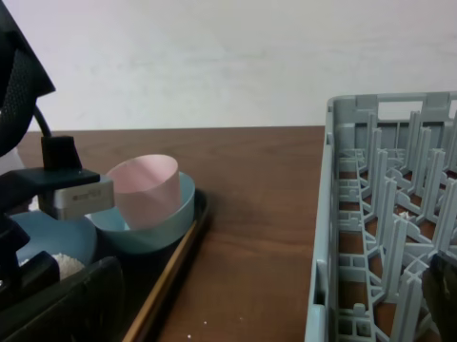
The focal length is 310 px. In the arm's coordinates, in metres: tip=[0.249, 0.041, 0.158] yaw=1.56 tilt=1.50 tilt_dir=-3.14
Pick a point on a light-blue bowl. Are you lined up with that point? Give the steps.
Light-blue bowl: pixel (139, 241)
Going straight down, the gripper lands: below the image
Error right in the image ≈ -0.154 m
Error up in the image ≈ 0.176 m
Image right, in the arm's axes = (cos(yaw), sin(yaw)) = (cos(1.56), sin(1.56)) = (0.011, 1.000)
Image up, in the arm's axes = (-sin(yaw), cos(yaw)) = (-1.000, 0.011)
Move = error right × image right + error up × image up = -0.154 × (0.011, 1.000) + 0.176 × (-1.000, 0.011) = (-0.178, -0.152) m
Goal = tip + move = (0.249, 0.041) + (-0.178, -0.152) = (0.071, -0.111) m
Distance to move = √((-0.178)² + (-0.152)²) = 0.234 m
Lined up (within 0.02 m)? 0.234 ≥ 0.02, so no
